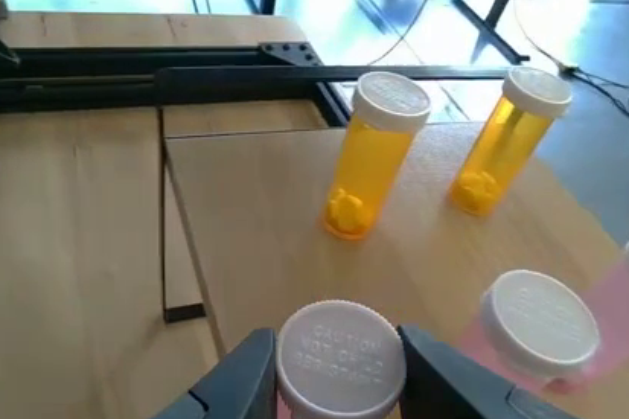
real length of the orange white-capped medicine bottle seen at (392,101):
6.5 cm.
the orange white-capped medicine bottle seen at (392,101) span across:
2.2 cm.
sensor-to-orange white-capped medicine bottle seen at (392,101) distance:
16.0 cm.
